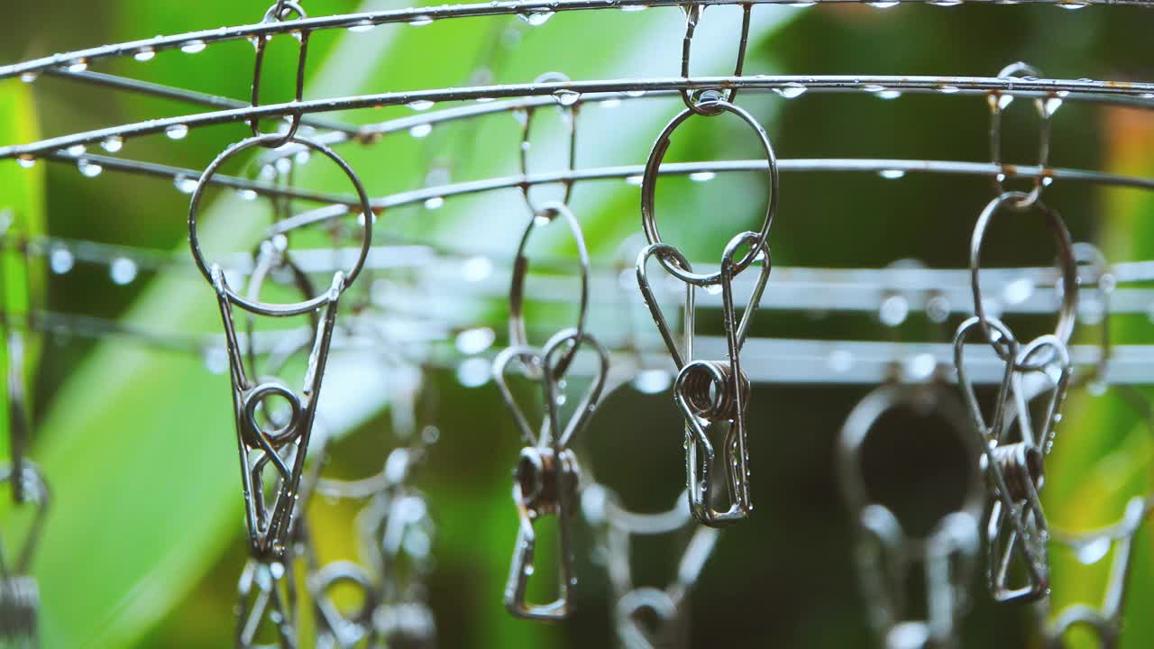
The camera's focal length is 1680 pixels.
The distance of the spot at pixel (1021, 469) from the hanging metal ring seen at (651, 192) is about 0.093 meters.
Taking depth into account, the spot at pixel (271, 540) and the spot at pixel (1009, 456) are 0.141 meters apart.
From the viewpoint of this photo, the hanging metal ring seen at (651, 192) is 0.296 meters away.
Measured from the camera, the spot at pixel (1021, 469) is 0.323 meters away.
Relative to the camera, the spot at pixel (1030, 355) sits at a depth of 0.343 meters.
The image puts the spot at pixel (271, 540) at a depth of 0.298 meters.
The spot at pixel (1009, 456) sits 0.325 meters from the camera.
